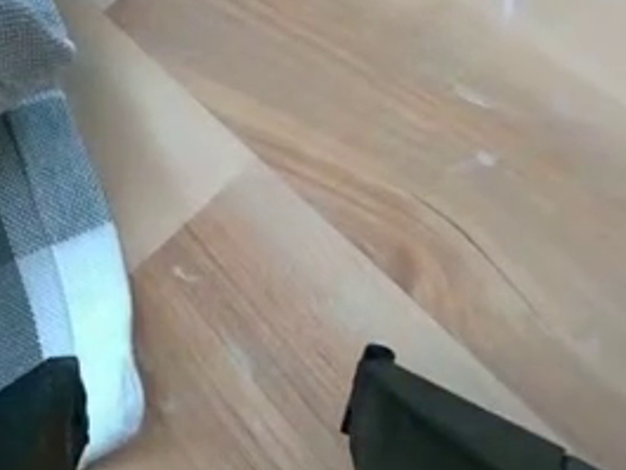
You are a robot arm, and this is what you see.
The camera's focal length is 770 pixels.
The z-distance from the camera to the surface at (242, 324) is 12.8 centimeters.
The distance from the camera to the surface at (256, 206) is 13.6 centimeters.
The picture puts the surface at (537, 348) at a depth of 12.1 centimeters.
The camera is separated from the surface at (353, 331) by 12.5 centimeters.
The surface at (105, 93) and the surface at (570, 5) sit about 8.3 centimeters from each other.
